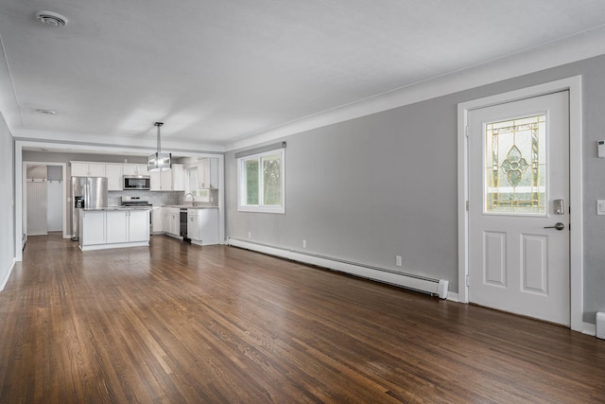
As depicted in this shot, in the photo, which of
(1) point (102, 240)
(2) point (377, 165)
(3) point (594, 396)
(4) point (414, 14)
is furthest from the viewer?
(1) point (102, 240)

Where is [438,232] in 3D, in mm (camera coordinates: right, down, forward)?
(1527, 340, 4102)

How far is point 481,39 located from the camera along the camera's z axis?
2.96 meters

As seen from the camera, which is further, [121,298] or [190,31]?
[121,298]

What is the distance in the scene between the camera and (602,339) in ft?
9.27

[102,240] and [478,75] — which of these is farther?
[102,240]

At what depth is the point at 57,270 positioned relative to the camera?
5.66m

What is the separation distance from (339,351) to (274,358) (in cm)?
47

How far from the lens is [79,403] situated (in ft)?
6.42

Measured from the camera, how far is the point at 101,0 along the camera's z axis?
2312 mm

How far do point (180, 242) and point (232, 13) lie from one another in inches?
299

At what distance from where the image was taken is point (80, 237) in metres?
7.96

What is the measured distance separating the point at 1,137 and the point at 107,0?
344 centimetres

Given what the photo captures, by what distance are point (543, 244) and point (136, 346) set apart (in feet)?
11.5

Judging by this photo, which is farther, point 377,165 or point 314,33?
point 377,165

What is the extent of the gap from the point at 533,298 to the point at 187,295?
352cm

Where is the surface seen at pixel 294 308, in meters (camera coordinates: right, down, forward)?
(-0.08, 1.07, 3.63)

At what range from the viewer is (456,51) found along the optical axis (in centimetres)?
323

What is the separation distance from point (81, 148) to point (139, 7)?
18.9 ft

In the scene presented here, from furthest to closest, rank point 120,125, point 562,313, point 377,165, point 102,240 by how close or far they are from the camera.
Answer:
point 102,240, point 120,125, point 377,165, point 562,313

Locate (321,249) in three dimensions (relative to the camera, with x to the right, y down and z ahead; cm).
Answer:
(31, 76, 583)

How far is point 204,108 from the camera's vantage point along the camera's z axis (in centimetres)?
521

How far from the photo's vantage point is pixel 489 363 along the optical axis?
2.42 meters
